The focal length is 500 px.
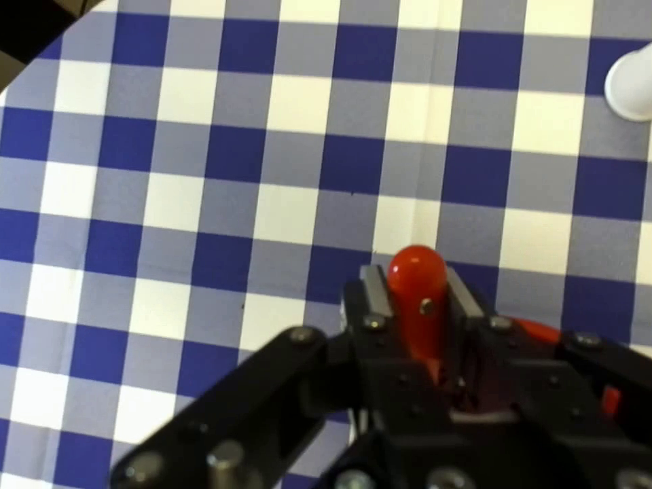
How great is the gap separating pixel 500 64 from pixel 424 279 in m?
0.259

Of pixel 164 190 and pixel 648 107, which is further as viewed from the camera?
pixel 164 190

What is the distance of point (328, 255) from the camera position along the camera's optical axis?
1.187 ft

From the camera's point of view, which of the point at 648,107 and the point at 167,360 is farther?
the point at 167,360

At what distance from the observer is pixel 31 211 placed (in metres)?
0.387

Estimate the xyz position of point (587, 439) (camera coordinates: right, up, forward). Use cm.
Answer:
(4.3, -3.2, 8.3)

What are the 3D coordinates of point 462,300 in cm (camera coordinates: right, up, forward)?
(3.9, -1.6, 14.5)

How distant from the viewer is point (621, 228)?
0.343 metres

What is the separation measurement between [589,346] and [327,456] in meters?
0.276

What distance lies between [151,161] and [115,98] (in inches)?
2.29

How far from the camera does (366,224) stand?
0.360 metres

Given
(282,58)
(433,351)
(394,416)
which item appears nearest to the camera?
(394,416)

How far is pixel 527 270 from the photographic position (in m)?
0.348

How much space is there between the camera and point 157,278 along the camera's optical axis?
0.375 metres

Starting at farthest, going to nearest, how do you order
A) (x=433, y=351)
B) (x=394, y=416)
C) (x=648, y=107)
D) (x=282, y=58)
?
(x=282, y=58) > (x=648, y=107) > (x=433, y=351) > (x=394, y=416)

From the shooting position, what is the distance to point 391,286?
0.156 meters

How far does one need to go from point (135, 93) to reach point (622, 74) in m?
0.342

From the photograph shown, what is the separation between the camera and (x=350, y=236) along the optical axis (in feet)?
1.183

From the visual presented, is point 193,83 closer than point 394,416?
No

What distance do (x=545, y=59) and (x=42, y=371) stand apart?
1.437ft

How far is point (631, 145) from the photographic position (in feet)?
1.127

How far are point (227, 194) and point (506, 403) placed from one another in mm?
295

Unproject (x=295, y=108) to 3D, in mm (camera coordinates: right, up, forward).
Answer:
(-23, 101, 367)
